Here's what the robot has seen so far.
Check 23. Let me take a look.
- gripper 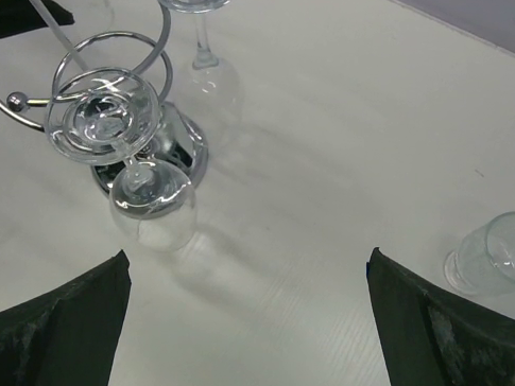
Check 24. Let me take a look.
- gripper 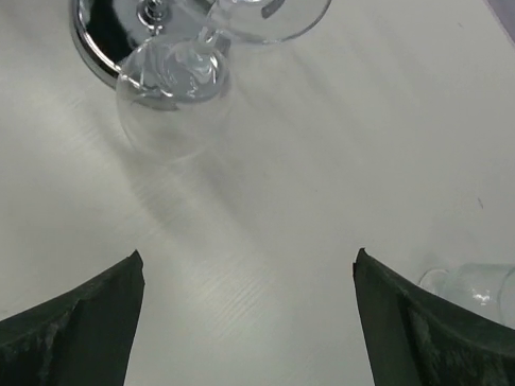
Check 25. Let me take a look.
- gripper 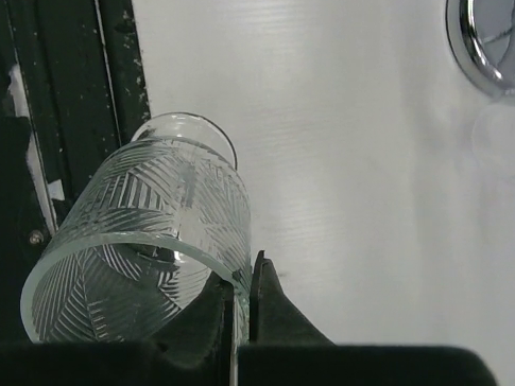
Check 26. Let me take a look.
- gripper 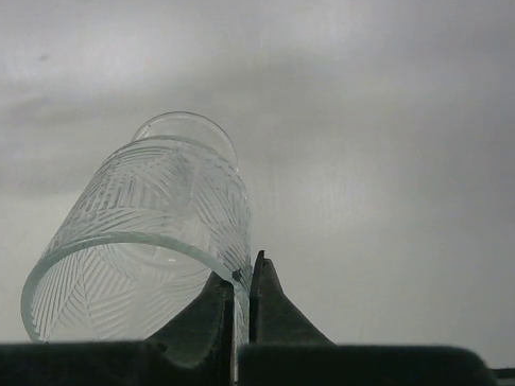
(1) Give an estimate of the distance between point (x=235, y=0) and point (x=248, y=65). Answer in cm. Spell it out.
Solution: Four centimetres.
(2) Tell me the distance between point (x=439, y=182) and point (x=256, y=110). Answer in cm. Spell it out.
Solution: Sixteen centimetres.
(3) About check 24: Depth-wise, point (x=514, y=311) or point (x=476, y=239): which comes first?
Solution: Point (x=514, y=311).
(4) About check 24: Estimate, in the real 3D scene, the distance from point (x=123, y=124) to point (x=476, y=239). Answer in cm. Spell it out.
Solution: Forty-one centimetres.
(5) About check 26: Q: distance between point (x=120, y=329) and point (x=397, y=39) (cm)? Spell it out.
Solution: Twenty-seven centimetres.
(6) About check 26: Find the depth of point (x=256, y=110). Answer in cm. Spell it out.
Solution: Thirty-three centimetres.
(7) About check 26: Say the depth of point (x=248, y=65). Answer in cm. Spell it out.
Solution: Thirty-two centimetres.
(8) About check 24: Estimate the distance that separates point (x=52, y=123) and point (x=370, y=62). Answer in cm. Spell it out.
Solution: Thirty-three centimetres.
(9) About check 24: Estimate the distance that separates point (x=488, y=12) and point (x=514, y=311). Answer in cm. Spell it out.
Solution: Thirty-eight centimetres.
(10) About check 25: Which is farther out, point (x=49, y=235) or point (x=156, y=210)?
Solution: Point (x=49, y=235).
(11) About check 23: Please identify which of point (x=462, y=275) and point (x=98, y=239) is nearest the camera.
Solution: Point (x=462, y=275).
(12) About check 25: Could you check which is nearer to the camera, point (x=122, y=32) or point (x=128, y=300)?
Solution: Point (x=128, y=300).
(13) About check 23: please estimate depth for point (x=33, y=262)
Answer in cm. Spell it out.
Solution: Forty-nine centimetres.
